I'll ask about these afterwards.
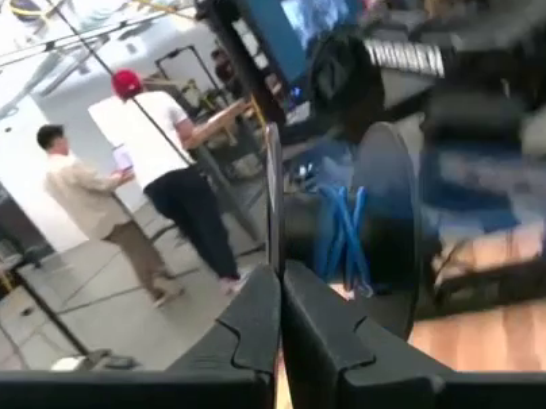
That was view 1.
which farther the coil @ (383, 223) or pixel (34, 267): pixel (34, 267)
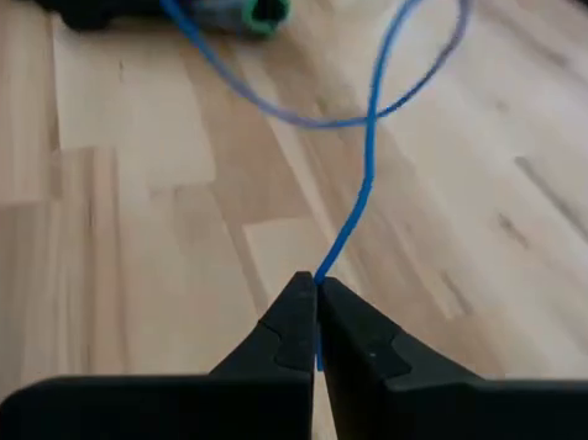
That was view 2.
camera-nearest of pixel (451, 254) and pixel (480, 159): pixel (451, 254)
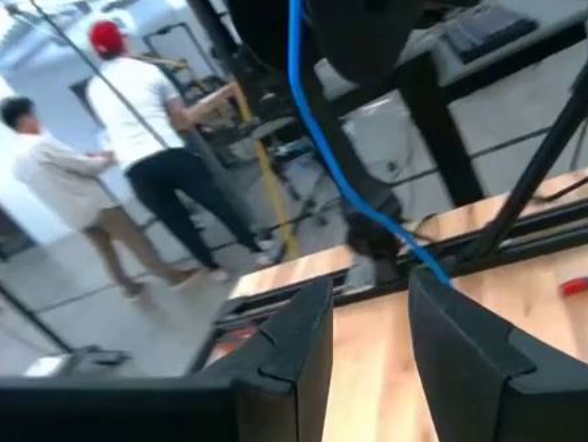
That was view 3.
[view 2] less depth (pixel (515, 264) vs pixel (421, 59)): pixel (515, 264)
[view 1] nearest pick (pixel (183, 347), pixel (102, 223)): pixel (183, 347)
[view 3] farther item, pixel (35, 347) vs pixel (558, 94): pixel (35, 347)
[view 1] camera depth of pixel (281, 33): 3.0 ft
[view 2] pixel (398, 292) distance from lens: 0.7 ft
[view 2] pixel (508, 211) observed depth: 0.9 ft
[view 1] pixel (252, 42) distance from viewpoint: 3.3 ft
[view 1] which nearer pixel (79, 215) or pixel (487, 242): pixel (487, 242)
